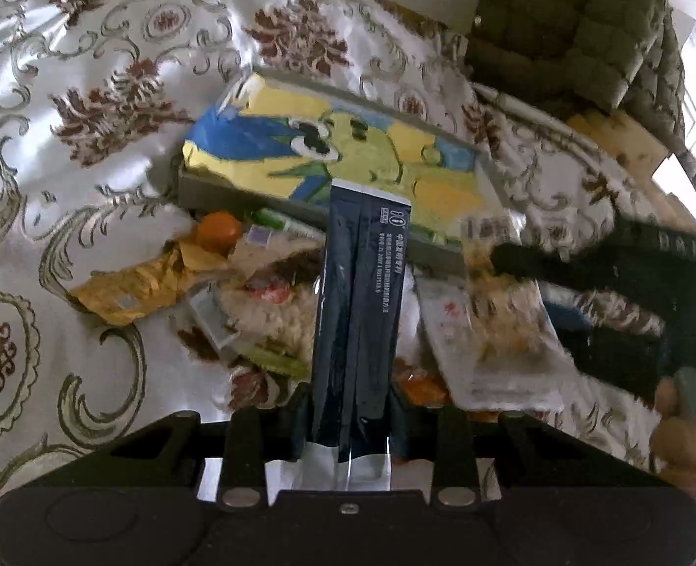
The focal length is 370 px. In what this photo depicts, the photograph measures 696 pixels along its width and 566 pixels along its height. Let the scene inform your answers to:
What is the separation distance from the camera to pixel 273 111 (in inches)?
15.87

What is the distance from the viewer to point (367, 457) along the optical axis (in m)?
0.118

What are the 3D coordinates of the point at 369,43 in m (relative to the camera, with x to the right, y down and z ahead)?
(0.035, -0.395, 0.514)

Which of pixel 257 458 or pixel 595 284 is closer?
pixel 257 458

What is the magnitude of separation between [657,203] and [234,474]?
0.683m

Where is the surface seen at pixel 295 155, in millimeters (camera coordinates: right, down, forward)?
(-55, -134, 370)

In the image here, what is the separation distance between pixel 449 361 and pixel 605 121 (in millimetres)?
657

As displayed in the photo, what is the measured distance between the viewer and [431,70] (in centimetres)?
55.8

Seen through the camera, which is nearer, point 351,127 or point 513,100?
point 351,127

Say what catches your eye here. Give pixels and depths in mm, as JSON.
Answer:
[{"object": "patterned white cloth", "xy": [75, 170], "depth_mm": 214}, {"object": "shallow grey box", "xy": [228, 193], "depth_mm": 262}, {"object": "orange ball", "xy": [218, 227], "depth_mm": 250}, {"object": "crumpled yellow packet", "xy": [134, 293], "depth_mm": 181}, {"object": "long dark blue packet", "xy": [363, 288], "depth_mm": 123}, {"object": "dark quilted jacket", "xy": [577, 33], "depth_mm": 508}]

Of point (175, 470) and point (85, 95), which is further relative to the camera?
point (85, 95)

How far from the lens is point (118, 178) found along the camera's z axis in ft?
0.743

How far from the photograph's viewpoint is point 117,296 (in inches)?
6.89

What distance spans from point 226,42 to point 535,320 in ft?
1.566

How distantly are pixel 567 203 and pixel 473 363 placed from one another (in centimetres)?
40.4

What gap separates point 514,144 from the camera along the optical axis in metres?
0.595

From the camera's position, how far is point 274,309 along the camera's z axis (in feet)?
0.683

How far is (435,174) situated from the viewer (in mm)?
455
